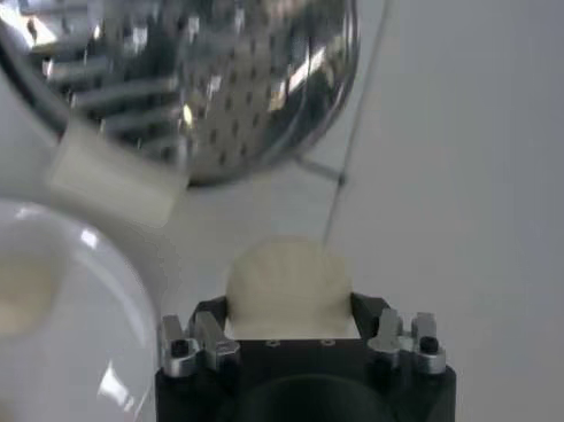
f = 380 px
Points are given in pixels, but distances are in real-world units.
Measured point to point, pixel (259, 202) and pixel (456, 86) are 526 mm apart.
The camera depth at pixel (218, 91) is 355 mm.
Looking at pixel (259, 202) and pixel (456, 86), the one further back is pixel (456, 86).
Seen from the camera, pixel (49, 252) lies at a depth of 384 mm.
